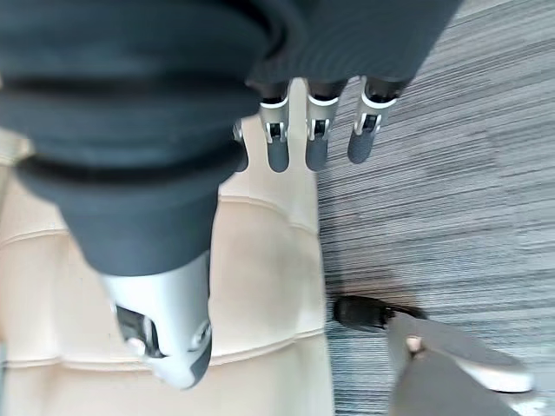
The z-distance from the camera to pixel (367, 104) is 0.138 m.
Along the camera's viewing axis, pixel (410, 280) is 0.595 m out.
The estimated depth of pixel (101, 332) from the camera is 0.356 m.
